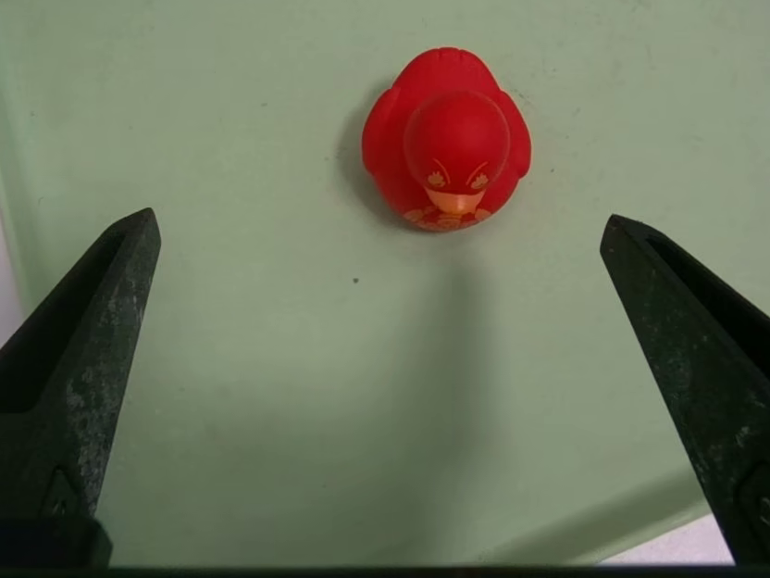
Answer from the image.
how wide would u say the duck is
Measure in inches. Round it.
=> Probably around 2 inches.
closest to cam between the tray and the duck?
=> I'd say the duck.
